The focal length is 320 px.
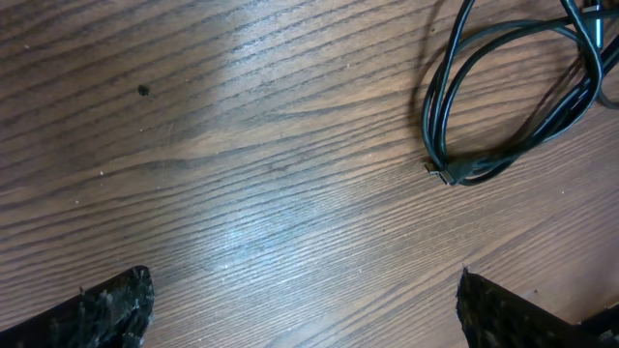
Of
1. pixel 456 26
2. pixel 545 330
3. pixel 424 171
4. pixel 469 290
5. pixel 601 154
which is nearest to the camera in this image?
pixel 545 330

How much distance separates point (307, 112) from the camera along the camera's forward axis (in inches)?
6.78

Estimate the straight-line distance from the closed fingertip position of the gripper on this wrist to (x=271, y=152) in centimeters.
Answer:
9.5

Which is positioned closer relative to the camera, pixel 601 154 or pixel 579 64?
pixel 579 64

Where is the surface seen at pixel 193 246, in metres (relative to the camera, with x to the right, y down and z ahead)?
(-0.068, 0.042, 0.184)

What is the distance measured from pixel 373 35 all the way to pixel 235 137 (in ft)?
0.299

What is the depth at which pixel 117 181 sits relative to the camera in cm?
15.6

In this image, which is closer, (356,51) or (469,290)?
(469,290)

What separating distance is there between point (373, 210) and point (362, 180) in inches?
1.04

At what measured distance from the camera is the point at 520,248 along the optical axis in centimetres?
28.7

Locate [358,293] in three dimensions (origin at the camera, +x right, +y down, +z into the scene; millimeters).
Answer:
(37, 92, 243)

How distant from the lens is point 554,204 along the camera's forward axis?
276mm

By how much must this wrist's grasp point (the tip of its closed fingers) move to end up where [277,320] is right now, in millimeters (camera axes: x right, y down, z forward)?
(-23, 73, 133)

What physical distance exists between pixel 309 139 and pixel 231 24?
7.0cm

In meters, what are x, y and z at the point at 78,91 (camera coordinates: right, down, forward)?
(-0.102, -0.036, 0.136)

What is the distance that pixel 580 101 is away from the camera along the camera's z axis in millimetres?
225

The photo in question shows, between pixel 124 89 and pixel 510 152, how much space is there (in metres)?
0.246

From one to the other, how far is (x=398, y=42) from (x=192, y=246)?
0.540 feet

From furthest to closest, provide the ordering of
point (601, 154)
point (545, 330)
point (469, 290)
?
point (601, 154) > point (469, 290) > point (545, 330)

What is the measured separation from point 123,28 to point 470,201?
0.802ft

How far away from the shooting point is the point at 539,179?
25.5 centimetres

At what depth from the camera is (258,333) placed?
22.8 centimetres

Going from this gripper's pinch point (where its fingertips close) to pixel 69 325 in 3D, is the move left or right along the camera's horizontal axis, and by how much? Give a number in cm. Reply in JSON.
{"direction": "left", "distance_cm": 4.8}

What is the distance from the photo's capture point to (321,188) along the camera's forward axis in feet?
0.638

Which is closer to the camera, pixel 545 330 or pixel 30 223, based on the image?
pixel 545 330

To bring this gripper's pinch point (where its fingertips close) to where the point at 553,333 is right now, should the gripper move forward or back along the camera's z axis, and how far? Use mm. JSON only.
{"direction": "back", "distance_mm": 35}

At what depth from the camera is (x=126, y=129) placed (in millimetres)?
148
